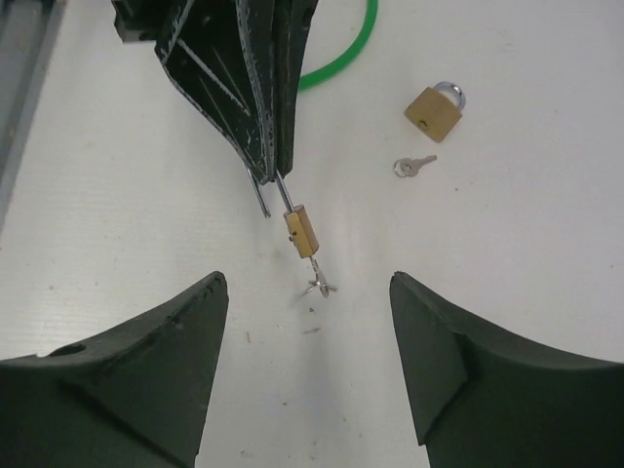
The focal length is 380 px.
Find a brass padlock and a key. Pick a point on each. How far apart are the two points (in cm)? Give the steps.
Brass padlock: at (432, 111), depth: about 37.7 cm
Key: at (406, 168), depth: about 36.8 cm
Offset across the image: about 6.5 cm
Depth offset = 37.7 - 36.8 = 0.9 cm
Distance = sqrt(offset across the image^2 + depth offset^2) = sqrt(6.5^2 + 0.9^2) = 6.6 cm
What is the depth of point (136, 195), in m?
0.302
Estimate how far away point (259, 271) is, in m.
0.307
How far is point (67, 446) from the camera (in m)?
0.058
